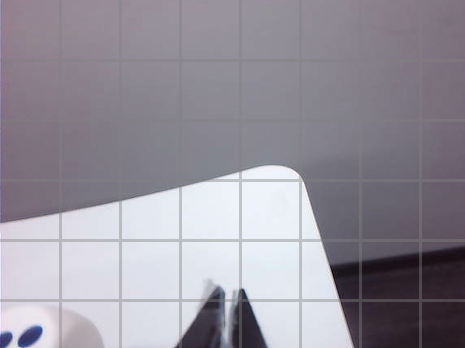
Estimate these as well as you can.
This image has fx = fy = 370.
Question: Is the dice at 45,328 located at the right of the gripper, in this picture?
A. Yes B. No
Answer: B

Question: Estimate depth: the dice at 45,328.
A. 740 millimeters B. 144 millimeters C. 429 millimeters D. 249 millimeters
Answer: D

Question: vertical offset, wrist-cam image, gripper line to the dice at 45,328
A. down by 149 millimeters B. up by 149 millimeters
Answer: A

